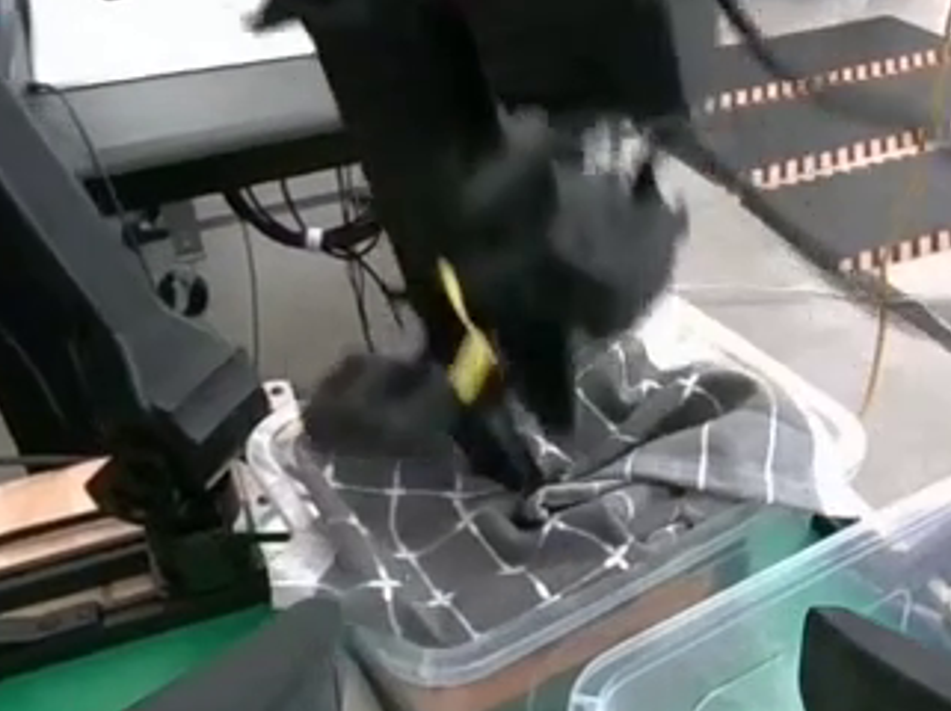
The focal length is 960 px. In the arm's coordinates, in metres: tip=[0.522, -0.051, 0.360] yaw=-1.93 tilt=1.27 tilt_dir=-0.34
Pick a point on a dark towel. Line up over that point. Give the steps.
Dark towel: at (632, 487)
Spot straight below the gripper: below the picture
Gap right in the picture ≈ 0.041 m
Gap up in the picture ≈ 0.259 m
Picture right, in the arm's axes = (cos(yaw), sin(yaw)) = (cos(-1.93), sin(-1.93)) = (-0.352, -0.936)
Picture up, in the arm's axes = (-sin(yaw), cos(yaw)) = (0.936, -0.352)
Move = gap right * picture right + gap up * picture up = 0.041 * (-0.352, -0.936) + 0.259 * (0.936, -0.352) = (0.228, -0.130) m
New position = tip + move = (0.522, -0.051) + (0.228, -0.130) = (0.750, -0.181) m
Length of the move = sqrt(0.228^2 + (-0.130)^2) = 0.262 m
Already lined up (within 0.02 m)? 0.262 >= 0.02, so no
